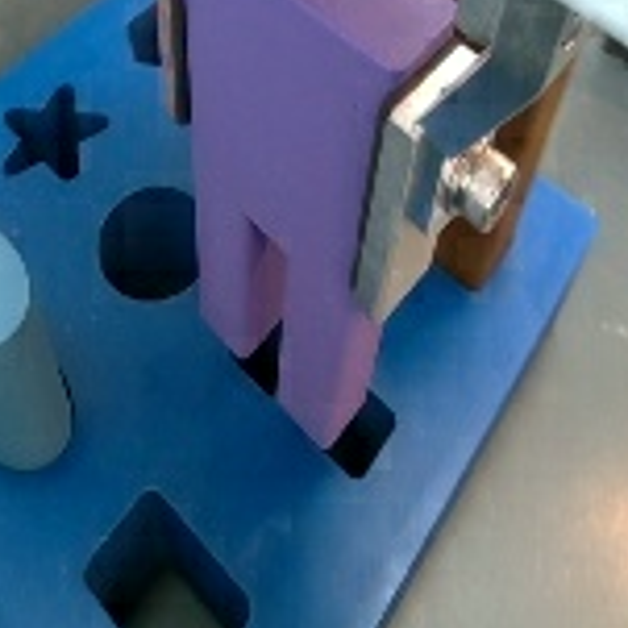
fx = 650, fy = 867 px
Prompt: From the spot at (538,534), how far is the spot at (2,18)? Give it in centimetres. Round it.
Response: 32 centimeters

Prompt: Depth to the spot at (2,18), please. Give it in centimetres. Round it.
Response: 33 centimeters

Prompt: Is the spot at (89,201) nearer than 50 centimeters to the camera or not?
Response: Yes

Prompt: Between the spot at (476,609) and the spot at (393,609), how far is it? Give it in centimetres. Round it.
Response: 4 centimeters

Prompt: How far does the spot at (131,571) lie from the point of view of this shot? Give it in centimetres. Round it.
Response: 21 centimeters

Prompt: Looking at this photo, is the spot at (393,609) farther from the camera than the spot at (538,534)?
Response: No

